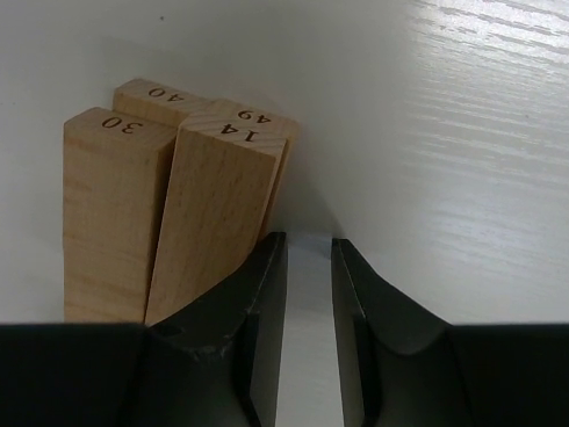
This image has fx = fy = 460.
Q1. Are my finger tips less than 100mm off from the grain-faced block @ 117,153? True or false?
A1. true

